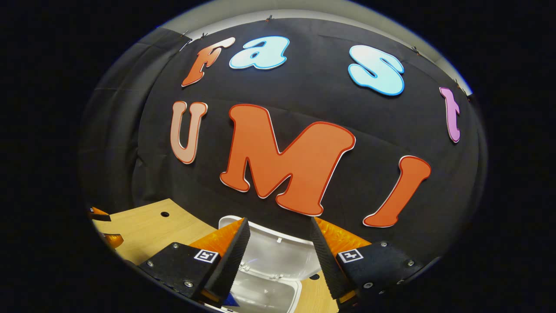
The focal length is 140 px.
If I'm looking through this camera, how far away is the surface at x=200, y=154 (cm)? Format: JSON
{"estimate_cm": 44.6}

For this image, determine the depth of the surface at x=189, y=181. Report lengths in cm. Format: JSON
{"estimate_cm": 50.7}

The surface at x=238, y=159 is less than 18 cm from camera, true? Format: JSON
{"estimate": false}

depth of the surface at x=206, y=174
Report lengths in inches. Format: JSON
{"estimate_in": 18.0}

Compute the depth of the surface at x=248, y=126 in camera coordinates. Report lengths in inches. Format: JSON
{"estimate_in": 14.3}

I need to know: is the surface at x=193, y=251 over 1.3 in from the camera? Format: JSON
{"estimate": true}

